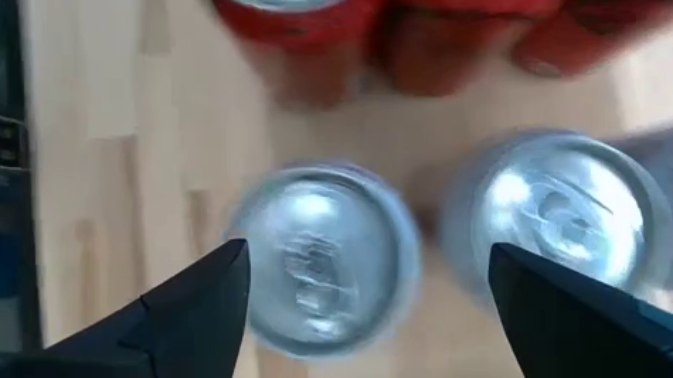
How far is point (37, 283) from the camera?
40.4 cm

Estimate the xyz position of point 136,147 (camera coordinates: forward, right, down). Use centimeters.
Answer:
(40.7, -17.7, -3.6)

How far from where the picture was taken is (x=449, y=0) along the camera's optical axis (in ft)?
0.473

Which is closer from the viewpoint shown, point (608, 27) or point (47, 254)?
point (608, 27)

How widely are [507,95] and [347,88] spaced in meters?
0.093

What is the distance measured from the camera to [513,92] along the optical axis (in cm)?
25.1

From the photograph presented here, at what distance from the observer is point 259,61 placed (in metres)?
0.173

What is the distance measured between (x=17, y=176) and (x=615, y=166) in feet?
1.435

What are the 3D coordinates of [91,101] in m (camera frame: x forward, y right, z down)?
(0.410, -0.220, -0.079)

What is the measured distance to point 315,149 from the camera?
0.834 feet

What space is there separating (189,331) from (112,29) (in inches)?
16.56

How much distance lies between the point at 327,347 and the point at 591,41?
0.552 ft

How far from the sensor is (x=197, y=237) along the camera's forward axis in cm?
40.2

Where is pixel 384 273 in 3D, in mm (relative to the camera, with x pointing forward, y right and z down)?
(132, 14, 24)

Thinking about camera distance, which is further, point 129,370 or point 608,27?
point 608,27

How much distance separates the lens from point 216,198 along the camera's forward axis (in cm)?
40.3

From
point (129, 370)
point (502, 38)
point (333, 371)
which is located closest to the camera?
point (129, 370)

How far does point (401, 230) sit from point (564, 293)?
60 mm

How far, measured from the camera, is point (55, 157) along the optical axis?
40.9 cm

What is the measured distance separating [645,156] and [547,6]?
5.8cm

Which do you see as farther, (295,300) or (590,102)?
(590,102)

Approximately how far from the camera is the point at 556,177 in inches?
5.24

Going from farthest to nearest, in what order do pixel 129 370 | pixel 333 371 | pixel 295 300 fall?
pixel 333 371 > pixel 295 300 > pixel 129 370
